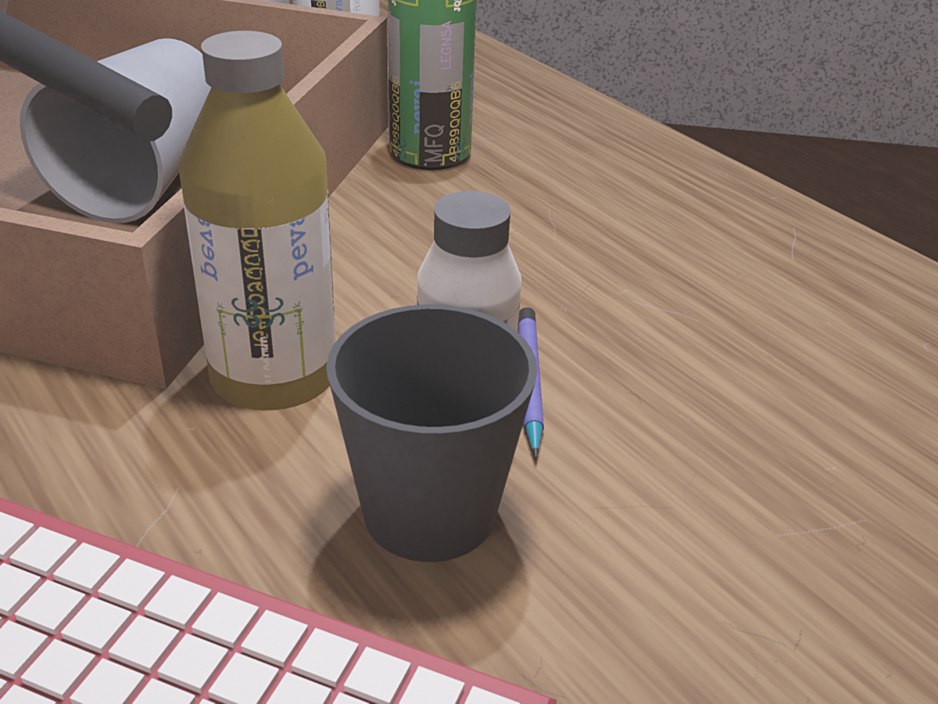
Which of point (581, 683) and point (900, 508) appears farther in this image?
point (900, 508)

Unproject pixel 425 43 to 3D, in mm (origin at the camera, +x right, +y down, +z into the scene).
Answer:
(-25, -180, 601)

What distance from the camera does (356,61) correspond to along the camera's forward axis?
2.041 feet

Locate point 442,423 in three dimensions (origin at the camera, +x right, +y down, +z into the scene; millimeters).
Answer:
(-11, 29, 421)

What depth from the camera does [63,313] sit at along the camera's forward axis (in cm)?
46.1

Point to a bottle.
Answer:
(258,230)

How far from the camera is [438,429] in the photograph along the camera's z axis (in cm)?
34.1

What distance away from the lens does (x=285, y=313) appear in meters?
0.433

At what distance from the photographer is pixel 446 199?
410mm

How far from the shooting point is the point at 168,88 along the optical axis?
56.8 centimetres

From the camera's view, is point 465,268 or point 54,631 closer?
point 54,631

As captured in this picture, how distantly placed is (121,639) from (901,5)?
2833 mm

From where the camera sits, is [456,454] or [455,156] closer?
[456,454]

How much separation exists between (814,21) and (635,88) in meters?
0.496

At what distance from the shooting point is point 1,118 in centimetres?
68.5

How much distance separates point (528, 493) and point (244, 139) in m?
0.180

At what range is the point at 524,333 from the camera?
50.2 cm

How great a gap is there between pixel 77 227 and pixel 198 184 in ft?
0.236
